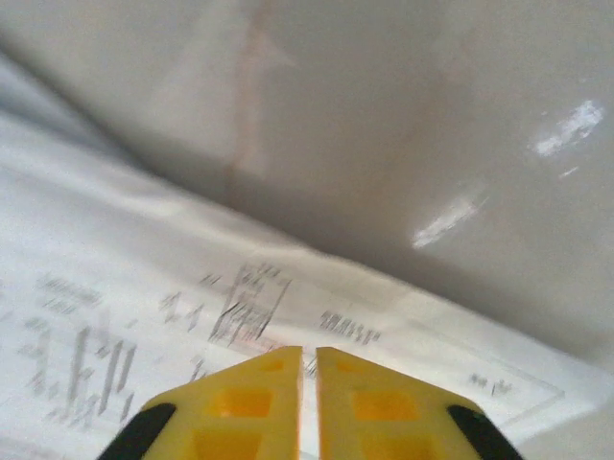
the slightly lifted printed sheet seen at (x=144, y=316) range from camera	0.115 m.
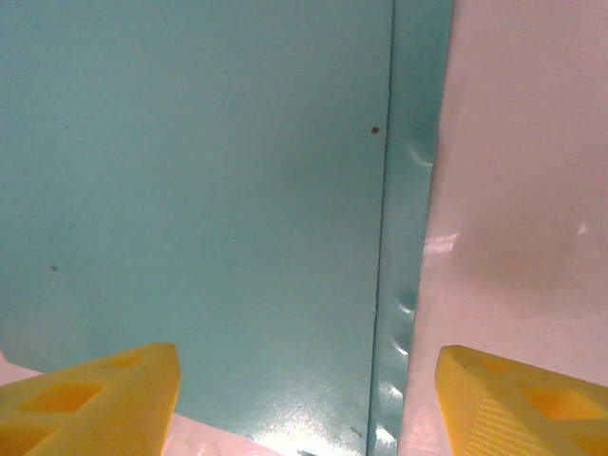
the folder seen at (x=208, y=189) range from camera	0.123 m.
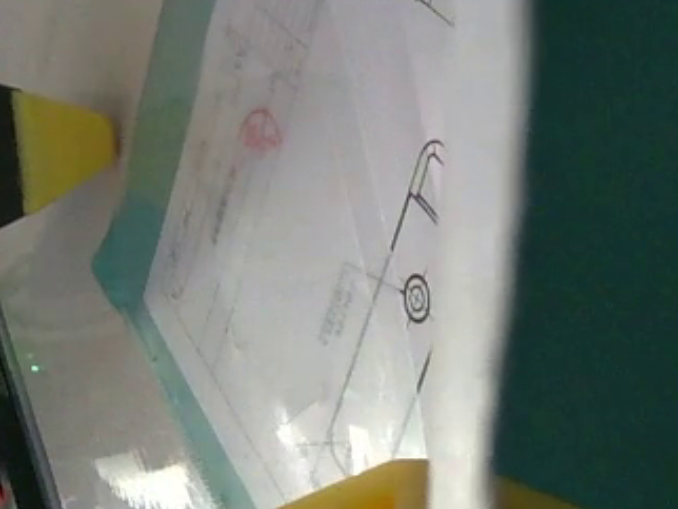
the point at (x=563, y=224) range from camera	0.122 m.
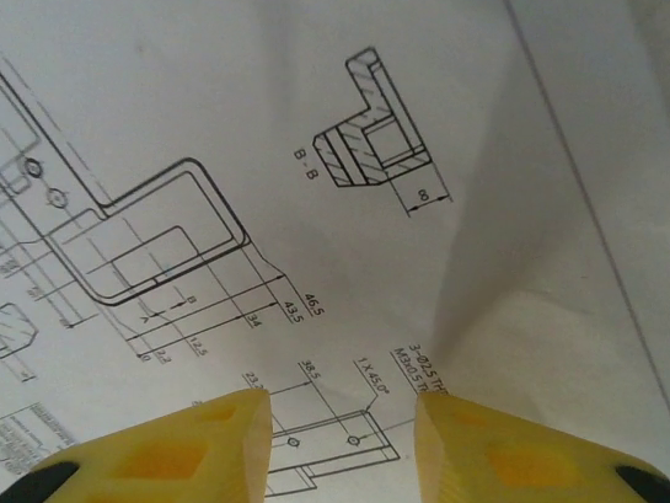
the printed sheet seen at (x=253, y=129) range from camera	0.082 m.
